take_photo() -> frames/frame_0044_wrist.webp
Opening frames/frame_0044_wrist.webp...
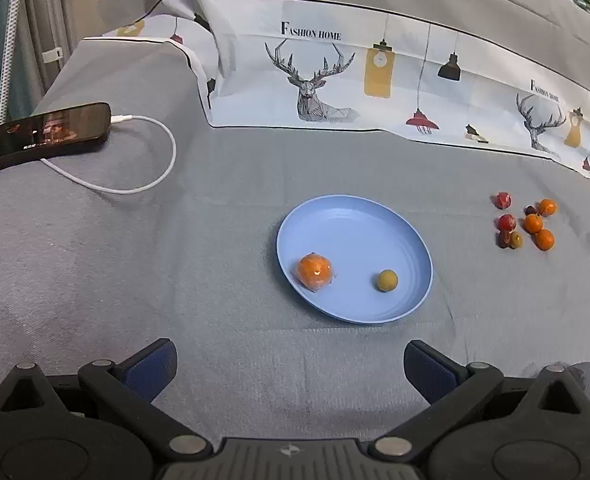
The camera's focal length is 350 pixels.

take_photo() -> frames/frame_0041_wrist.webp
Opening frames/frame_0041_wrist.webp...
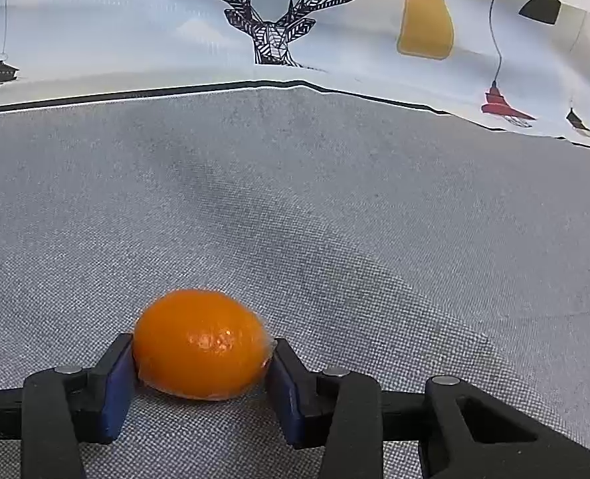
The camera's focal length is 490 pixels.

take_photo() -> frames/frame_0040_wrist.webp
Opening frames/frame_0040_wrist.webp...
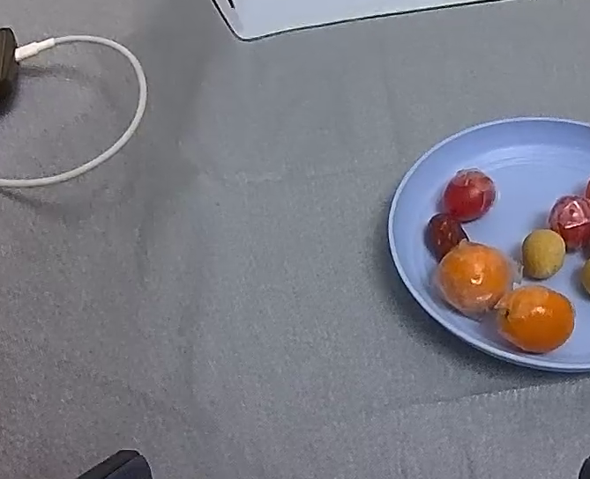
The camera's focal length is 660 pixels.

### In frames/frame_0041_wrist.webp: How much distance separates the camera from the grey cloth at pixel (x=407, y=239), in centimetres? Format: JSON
{"answer_cm": 22.7}

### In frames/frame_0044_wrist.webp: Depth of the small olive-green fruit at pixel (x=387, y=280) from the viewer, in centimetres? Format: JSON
{"answer_cm": 40.7}

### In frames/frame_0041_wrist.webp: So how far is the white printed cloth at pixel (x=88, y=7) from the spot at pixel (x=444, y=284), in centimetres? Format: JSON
{"answer_cm": 34.2}

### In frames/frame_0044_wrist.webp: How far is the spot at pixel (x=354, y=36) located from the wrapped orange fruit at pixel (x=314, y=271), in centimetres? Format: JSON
{"answer_cm": 53.8}

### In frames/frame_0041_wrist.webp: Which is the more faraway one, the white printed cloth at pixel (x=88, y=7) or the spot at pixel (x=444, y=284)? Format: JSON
{"answer": "white printed cloth at pixel (x=88, y=7)"}

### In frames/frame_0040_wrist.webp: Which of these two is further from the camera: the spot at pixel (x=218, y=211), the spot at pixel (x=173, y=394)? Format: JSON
{"answer": "spot at pixel (x=218, y=211)"}

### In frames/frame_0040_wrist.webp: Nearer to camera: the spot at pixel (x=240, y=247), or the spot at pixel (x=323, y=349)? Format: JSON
{"answer": "spot at pixel (x=323, y=349)"}

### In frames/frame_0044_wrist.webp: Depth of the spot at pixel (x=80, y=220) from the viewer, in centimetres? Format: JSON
{"answer_cm": 25.7}

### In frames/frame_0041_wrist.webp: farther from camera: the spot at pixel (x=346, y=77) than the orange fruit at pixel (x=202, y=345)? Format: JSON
{"answer": true}

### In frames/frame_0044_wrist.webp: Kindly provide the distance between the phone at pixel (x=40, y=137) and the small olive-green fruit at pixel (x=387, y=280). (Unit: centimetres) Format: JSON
{"answer_cm": 41.7}

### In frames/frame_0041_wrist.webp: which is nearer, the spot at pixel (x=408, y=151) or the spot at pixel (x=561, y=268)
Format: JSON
{"answer": "spot at pixel (x=561, y=268)"}

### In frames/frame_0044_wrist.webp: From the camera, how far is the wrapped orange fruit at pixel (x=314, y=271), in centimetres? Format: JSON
{"answer_cm": 38.9}

